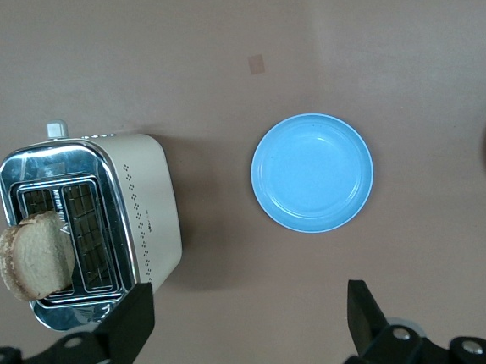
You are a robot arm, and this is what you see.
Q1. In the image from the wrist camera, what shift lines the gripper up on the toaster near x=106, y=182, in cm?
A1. left by 19.3 / up by 2.0

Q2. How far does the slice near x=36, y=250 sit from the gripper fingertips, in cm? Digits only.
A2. 35.8

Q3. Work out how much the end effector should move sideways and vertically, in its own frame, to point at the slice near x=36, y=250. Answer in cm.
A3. left by 27.5 / down by 6.1

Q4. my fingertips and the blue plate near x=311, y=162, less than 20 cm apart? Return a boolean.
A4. false

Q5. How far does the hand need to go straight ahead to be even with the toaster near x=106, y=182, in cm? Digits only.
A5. 23.3

